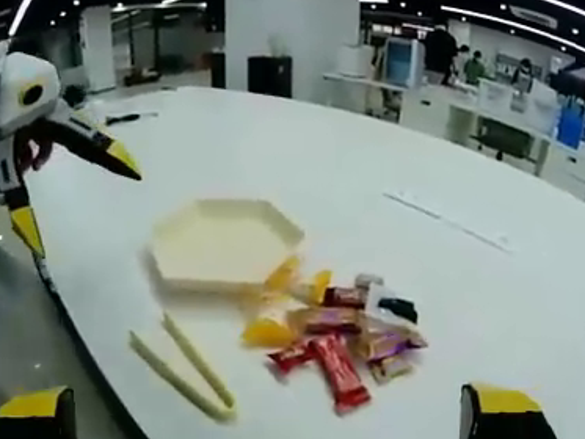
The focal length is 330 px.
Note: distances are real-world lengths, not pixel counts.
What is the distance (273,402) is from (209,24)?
13.873 feet

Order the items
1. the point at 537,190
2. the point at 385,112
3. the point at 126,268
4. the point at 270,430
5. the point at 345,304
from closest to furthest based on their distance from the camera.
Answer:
the point at 270,430 → the point at 345,304 → the point at 126,268 → the point at 537,190 → the point at 385,112

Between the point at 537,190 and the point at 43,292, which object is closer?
the point at 43,292

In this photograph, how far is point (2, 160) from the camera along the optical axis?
215 mm

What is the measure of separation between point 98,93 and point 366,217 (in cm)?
635.3

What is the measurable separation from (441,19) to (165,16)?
5.379 metres

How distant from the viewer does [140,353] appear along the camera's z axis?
302mm

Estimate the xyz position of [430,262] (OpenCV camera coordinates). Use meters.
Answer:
(0.209, 0.062, 0.469)

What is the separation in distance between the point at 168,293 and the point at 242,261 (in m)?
0.109

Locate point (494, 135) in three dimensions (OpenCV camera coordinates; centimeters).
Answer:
(204.9, -88.1, 283.7)

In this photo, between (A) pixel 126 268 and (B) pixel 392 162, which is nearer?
(A) pixel 126 268

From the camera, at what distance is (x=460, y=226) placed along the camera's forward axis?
572mm

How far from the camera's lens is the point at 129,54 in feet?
17.113

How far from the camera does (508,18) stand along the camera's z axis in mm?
4717

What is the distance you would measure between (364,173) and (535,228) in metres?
0.424

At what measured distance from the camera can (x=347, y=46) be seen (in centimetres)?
261.6

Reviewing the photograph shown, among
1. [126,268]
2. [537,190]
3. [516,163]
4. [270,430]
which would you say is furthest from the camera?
[516,163]

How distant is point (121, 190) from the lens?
62.6 cm

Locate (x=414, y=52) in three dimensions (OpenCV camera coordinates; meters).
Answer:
(0.928, -1.260, 2.147)

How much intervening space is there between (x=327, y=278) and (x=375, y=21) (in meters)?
6.858

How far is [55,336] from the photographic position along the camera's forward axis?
0.998ft

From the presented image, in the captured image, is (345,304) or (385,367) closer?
(385,367)

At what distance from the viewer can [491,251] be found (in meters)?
0.504
